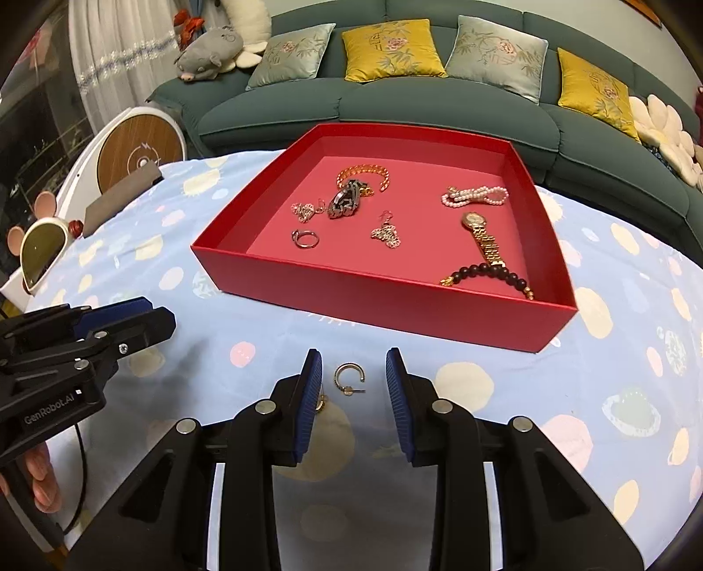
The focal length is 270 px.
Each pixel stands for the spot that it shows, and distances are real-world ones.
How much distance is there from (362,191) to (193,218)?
20.4cm

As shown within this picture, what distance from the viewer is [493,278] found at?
0.592ft

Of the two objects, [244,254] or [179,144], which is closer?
[244,254]

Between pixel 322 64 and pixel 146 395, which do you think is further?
pixel 322 64

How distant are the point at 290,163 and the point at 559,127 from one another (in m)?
0.835

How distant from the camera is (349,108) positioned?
726mm

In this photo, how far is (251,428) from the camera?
64mm

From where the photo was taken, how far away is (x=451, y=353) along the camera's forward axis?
0.492 feet

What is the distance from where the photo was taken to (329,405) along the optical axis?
0.138m

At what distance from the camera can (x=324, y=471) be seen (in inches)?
4.49

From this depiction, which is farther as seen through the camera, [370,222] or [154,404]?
[370,222]

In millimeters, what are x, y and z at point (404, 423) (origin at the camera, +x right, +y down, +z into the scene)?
(17, 47, 81)

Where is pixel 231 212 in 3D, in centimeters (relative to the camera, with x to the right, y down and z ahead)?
(-9.5, -5.7, 19.3)

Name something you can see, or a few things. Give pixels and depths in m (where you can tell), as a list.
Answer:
- red tray [378, 299]: 0.143 m
- dark bead bracelet [490, 272]
- gold watch [481, 235]: 0.207 m
- pearl bracelet [475, 196]
- gold bangle [364, 169]
- small mirror [42, 253]

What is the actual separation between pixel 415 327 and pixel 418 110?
0.749 meters

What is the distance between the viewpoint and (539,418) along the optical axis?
0.373ft

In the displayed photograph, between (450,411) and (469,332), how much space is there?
79mm

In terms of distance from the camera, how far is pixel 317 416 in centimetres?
13.4
